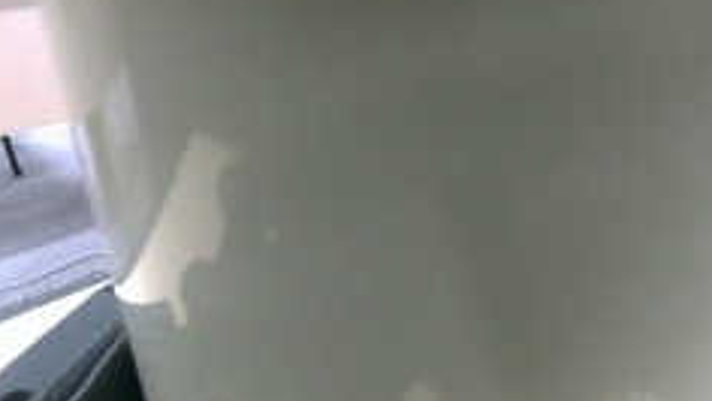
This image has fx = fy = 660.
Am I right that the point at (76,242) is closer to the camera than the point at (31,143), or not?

yes

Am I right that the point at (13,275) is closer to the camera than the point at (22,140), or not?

yes

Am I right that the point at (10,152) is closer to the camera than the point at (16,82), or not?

no

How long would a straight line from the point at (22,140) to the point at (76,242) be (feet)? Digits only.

2.4

